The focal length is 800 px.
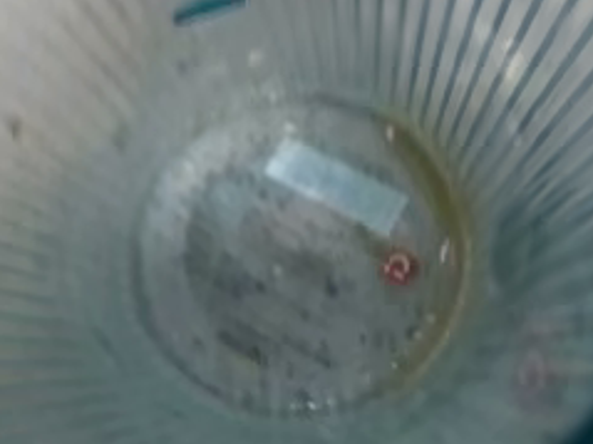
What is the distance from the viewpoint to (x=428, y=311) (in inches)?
5.82

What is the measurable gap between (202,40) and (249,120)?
0.018 m

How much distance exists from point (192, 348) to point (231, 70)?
0.054m

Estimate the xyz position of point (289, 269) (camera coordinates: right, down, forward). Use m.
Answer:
(-0.002, 0.009, 0.152)

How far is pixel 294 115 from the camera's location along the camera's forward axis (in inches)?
6.20

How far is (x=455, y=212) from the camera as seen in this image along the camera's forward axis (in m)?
0.150

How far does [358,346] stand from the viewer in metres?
0.148

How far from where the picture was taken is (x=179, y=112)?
0.156 meters

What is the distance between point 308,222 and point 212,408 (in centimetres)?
3.9

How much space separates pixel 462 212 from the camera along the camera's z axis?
0.149m

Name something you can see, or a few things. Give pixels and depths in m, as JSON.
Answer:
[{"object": "cup", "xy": [296, 254], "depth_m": 0.152}]

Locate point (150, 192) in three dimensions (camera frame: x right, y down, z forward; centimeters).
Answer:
(-2.9, -0.6, 15.5)

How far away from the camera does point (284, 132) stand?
0.157 meters

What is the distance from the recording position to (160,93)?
6.04 inches

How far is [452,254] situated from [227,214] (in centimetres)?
4.2
